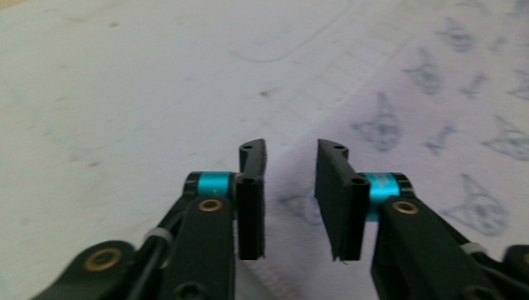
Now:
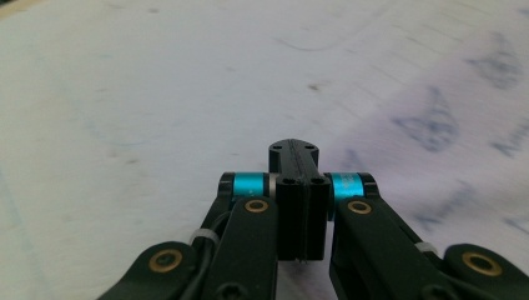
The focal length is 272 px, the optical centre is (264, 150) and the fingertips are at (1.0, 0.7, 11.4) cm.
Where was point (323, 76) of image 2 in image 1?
[273, 85]
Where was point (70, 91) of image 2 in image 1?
[27, 100]
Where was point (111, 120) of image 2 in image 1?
[72, 127]
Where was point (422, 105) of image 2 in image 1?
[373, 110]
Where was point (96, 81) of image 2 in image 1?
[55, 91]
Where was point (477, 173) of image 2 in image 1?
[414, 168]
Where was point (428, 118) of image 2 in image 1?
[379, 121]
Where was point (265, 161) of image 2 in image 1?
[232, 161]
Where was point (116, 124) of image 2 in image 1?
[77, 130]
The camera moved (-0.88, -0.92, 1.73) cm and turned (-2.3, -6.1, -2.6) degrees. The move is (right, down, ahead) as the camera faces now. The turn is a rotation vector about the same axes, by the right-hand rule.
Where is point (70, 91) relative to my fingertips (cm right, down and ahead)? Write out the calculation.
Match in image 1: (27, 100)
Lens distortion: small
With the camera's turn undone = (27, 100) rotated by (2.3, 6.1, 2.6) degrees = (75, 84)
Shift in y = 84 - 91 = -7 px, too small to triangulate
Estimated depth ≈ 18.1 cm
Right of the camera ≈ -13.1 cm
Down from the camera ≈ -3.9 cm
From the fingertips = (right, down, depth) - fingertips = (-13.1, -3.9, 18.1) - (1.0, 0.7, 11.4) = (-14.1, -4.6, 6.7) cm
Is that point where the fingertips would close? no
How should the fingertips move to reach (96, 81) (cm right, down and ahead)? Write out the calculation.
Match in image 1: (55, 91)
Lens distortion: small
With the camera's turn undone = (55, 91) rotated by (2.3, 6.1, 2.6) degrees = (99, 76)
Shift in y = 76 - 81 = -5 px, too small to triangulate
Estimated depth ≈ 18.4 cm
Right of the camera = (x - centre x) × depth / focal length = (96 - 264) × 18.4 / 272 = -11.4 cm
Down from the camera = (y - centre y) × depth / focal length = (81 - 150) × 18.4 / 272 = -4.7 cm
From the fingertips = (right, down, depth) - fingertips = (-11.4, -4.7, 18.4) - (1.0, 0.7, 11.4) = (-12.4, -5.4, 7.0) cm
Is that point where the fingertips would close? no
